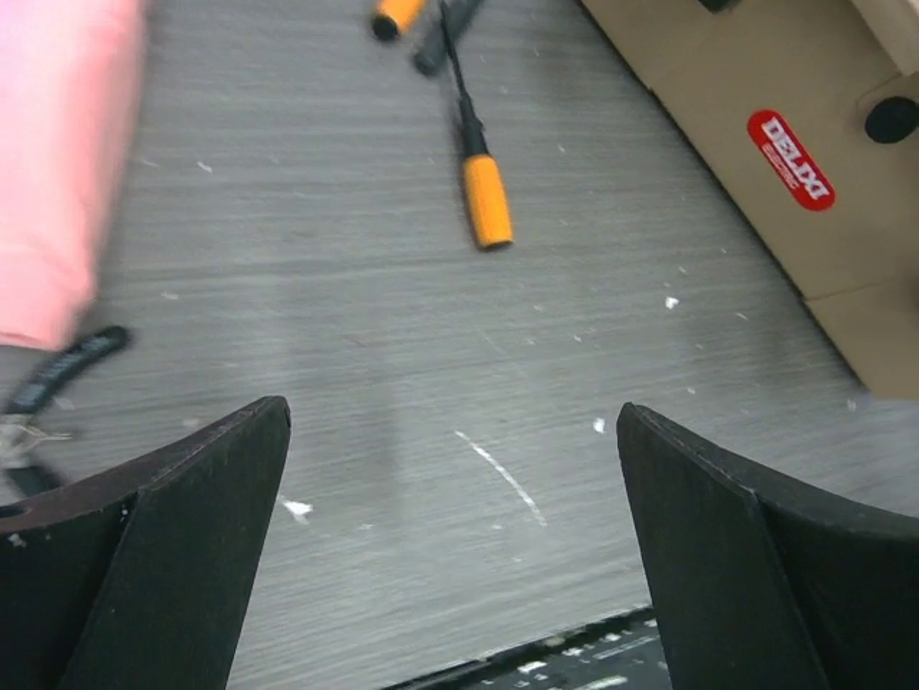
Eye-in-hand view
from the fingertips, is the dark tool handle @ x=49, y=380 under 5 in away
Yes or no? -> No
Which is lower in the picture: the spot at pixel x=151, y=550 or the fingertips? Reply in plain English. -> The spot at pixel x=151, y=550 is lower in the picture.
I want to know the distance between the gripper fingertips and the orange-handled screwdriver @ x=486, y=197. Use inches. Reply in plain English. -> Around 8.4 in to the orange-handled screwdriver @ x=486, y=197.
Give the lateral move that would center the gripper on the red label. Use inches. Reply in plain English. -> 7.9 in right, approximately.
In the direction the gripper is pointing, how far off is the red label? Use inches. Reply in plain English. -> Around 9.8 in forward.
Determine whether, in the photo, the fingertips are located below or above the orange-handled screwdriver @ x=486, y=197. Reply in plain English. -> The fingertips appear below the orange-handled screwdriver @ x=486, y=197 in the photo.
